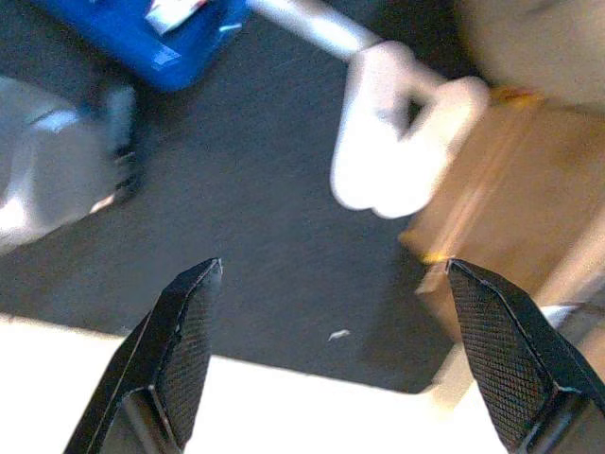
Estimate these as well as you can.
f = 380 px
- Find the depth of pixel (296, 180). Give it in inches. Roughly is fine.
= 27
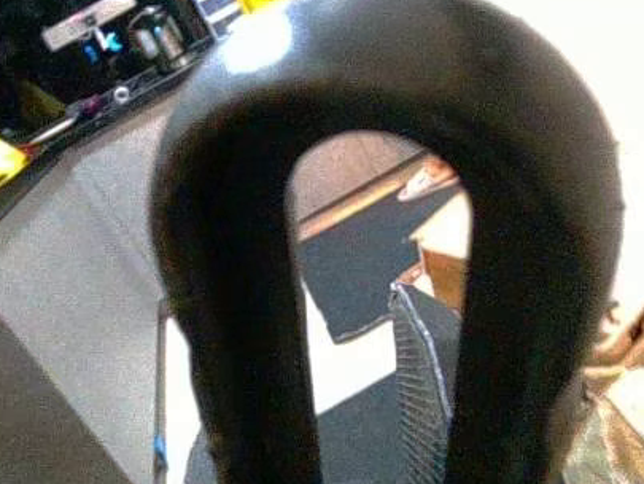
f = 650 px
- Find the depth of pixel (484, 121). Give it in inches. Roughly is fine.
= 2
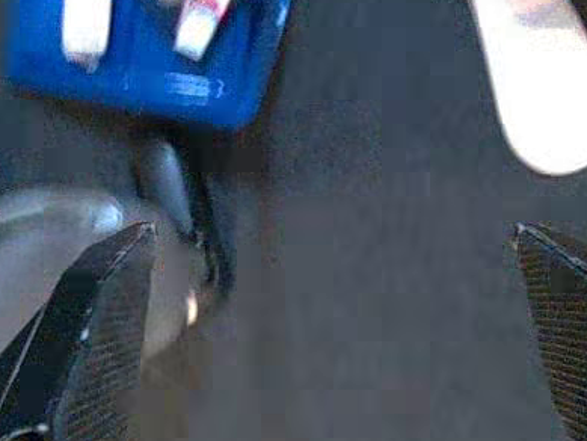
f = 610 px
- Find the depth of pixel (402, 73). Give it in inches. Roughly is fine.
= 25
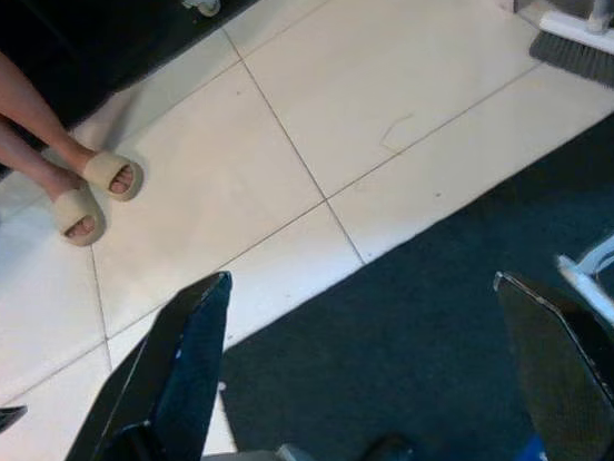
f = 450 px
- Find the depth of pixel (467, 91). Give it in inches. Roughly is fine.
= 35
